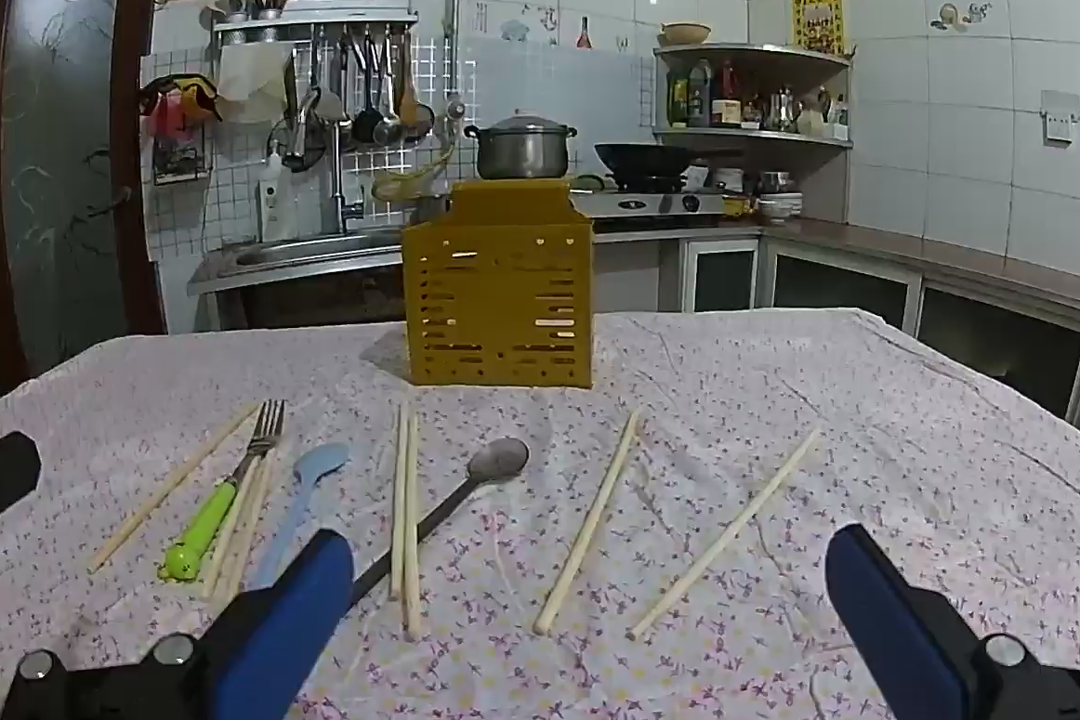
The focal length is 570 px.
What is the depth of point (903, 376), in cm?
46.9
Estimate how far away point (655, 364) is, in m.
0.508
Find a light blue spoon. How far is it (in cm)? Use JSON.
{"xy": [329, 458], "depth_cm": 33.3}
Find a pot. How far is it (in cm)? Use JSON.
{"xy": [520, 148], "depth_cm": 137.8}
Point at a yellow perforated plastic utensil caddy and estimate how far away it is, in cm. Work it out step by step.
Pixel: (493, 273)
Edges: (404, 283), (591, 283)
Apparent size = 591 − 404 = 187 px
Real size ≈ 14.9 cm
Depth = focal length × real size / apparent size = 570 × 14.9 / 187 = 45.4 cm
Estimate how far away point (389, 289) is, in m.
1.187
